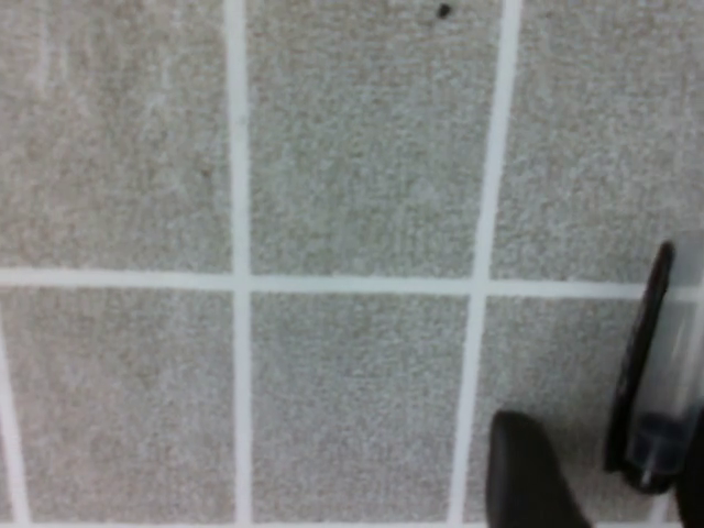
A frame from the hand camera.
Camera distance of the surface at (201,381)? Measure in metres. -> 0.111 metres
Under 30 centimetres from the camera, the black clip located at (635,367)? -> Yes
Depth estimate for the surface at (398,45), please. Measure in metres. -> 0.096 metres
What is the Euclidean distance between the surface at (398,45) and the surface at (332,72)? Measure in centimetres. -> 1.0 centimetres
